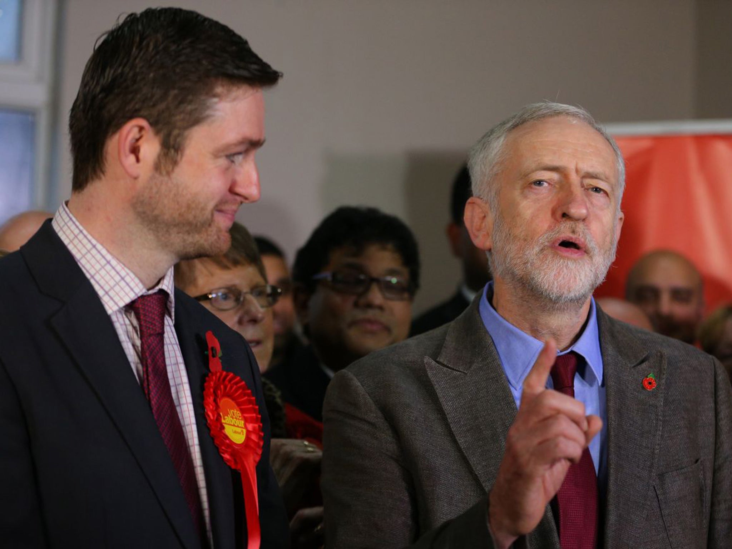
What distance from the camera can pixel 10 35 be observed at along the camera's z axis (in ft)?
15.6

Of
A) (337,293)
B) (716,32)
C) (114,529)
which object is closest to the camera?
(114,529)

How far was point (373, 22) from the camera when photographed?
540 centimetres

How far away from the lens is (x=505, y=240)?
2.17 meters

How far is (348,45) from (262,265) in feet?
8.96

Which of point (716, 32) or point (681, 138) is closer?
point (681, 138)

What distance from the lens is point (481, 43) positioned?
5.63 m

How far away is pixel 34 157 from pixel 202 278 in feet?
7.88

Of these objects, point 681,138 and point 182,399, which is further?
point 681,138

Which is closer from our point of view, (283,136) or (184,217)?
(184,217)

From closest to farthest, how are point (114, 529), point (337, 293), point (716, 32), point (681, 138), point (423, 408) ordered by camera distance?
point (114, 529) → point (423, 408) → point (337, 293) → point (681, 138) → point (716, 32)

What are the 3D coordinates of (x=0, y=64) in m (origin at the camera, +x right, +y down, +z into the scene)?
(-1.78, -1.02, 4.74)

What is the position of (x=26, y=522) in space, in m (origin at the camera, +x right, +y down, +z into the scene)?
(-0.52, 0.38, 1.49)

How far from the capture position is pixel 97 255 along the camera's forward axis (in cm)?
168

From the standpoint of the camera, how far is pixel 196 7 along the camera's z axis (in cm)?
490

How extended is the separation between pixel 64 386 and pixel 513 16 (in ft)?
15.3

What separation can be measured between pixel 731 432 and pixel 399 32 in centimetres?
379

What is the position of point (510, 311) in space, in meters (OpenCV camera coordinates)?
(0.32, 0.08, 2.17)

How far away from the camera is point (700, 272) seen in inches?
179

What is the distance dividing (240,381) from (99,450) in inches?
15.7

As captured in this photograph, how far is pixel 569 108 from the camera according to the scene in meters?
2.28

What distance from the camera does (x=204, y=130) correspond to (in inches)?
67.3

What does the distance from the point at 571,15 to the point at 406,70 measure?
1.13 m
